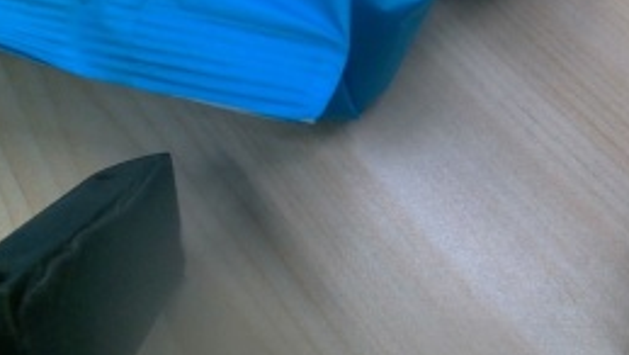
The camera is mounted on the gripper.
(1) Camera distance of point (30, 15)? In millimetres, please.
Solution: About 89 mm from the camera.
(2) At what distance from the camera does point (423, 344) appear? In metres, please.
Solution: Somewhere near 0.090 m.
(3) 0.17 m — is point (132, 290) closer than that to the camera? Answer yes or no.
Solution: Yes.
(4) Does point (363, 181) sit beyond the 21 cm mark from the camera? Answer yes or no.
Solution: No.
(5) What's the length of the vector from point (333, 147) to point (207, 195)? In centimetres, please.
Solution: My estimate is 2.6 cm.
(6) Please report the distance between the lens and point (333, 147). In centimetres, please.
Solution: 10.8 cm or so.
